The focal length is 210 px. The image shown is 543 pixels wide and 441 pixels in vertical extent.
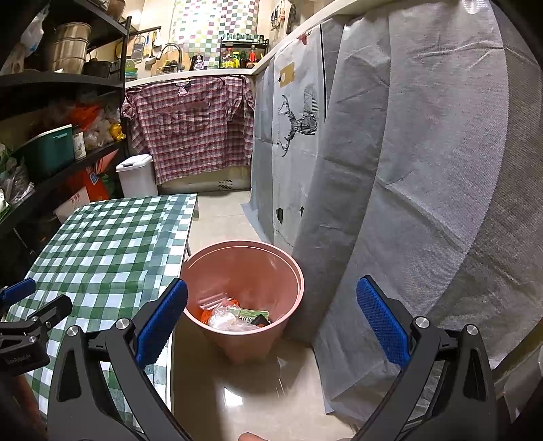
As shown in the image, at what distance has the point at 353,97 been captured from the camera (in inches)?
10.42

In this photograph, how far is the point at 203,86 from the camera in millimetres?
992

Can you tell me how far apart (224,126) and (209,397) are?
1289 mm

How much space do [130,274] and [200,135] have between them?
104.1 centimetres

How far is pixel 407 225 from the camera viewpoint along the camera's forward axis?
219 mm

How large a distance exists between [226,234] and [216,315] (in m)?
0.645

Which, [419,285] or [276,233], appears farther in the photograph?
[276,233]

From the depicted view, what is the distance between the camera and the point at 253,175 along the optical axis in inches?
46.45

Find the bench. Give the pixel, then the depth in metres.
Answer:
(112, 237), 0.410 metres

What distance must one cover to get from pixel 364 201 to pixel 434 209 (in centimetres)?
13.7

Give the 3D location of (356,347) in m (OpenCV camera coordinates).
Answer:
(0.152, 0.223, 0.301)

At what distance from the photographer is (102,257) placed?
0.347 meters

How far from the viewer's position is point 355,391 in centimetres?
27.5

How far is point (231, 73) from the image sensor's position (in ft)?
3.275

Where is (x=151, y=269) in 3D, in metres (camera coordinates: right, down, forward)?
(-0.223, 0.089, 0.338)

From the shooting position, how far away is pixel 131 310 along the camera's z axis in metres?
0.255

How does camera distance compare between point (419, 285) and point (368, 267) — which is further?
point (368, 267)

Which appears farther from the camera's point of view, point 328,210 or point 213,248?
point 213,248
